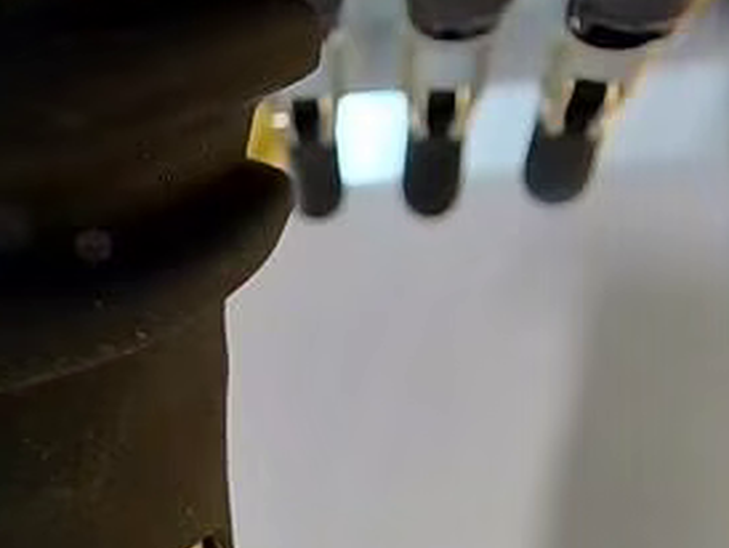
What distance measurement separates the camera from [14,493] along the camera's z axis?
64 mm

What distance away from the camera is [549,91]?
0.539ft

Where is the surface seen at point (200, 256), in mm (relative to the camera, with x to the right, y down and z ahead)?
(-13, -1, 62)

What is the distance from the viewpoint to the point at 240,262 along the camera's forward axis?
0.066 metres

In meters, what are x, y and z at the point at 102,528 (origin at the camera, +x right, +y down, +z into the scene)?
(-0.023, 0.023, 0.070)

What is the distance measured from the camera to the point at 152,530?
7.4 centimetres

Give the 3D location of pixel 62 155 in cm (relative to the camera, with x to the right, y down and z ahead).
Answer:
(-2.0, -0.8, 5.1)

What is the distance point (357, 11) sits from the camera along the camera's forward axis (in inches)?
5.28

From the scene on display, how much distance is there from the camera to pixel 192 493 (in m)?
0.076

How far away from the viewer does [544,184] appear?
7.74 inches

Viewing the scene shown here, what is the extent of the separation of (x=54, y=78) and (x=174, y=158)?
0.037ft

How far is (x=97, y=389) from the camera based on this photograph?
0.064 metres

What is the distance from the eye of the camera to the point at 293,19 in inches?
2.57
